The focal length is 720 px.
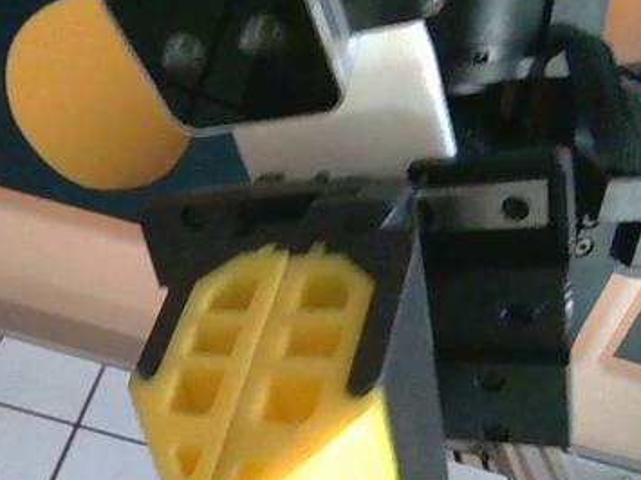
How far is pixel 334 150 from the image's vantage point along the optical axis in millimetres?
178

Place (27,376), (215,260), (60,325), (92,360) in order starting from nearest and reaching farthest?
(215,260) → (27,376) → (92,360) → (60,325)

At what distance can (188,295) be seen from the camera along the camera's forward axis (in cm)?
14.9

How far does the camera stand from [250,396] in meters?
0.12

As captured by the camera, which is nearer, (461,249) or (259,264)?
(259,264)

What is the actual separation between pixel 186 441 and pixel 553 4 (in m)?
0.17

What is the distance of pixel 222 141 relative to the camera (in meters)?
0.66

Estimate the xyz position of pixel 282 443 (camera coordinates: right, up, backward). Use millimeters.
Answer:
(-6, -34, -116)

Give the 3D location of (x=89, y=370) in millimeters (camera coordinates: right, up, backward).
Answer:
(-212, -120, -629)

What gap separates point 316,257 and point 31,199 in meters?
0.60

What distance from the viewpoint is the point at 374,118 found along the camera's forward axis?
169 mm

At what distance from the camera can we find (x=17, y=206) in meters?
0.67

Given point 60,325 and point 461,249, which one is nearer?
point 461,249

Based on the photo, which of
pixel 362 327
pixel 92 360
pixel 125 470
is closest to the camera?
pixel 362 327

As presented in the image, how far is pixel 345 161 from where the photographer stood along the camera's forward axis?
179 millimetres

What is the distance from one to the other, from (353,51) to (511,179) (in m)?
0.04

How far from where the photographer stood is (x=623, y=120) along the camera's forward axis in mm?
223

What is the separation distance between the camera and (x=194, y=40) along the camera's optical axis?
14.5 cm

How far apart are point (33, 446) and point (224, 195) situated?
0.43 meters

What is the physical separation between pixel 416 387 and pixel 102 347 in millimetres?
650

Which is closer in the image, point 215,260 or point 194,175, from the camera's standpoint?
point 215,260

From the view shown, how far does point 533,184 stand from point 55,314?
0.65m

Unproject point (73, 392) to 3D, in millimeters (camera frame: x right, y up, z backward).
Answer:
(-216, -133, -595)
